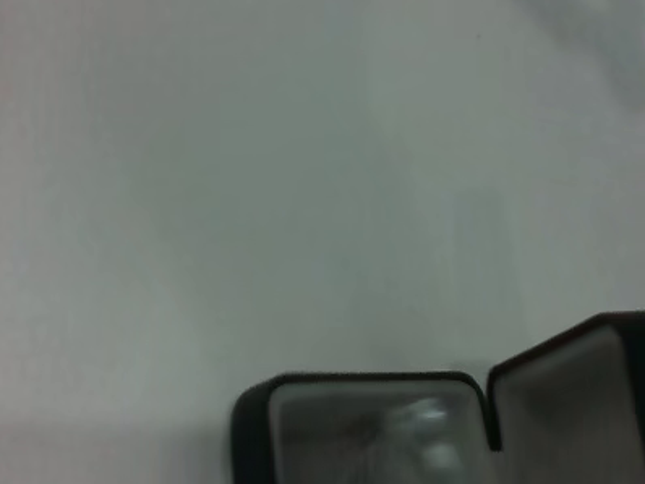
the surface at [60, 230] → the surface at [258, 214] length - 0.048 metres
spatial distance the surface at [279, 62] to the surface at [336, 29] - 0.022 metres
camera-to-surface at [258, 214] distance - 0.234 metres
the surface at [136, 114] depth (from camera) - 0.227 metres
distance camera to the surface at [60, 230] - 0.207 metres
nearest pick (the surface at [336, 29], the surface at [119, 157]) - the surface at [119, 157]
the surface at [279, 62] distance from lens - 0.253 metres
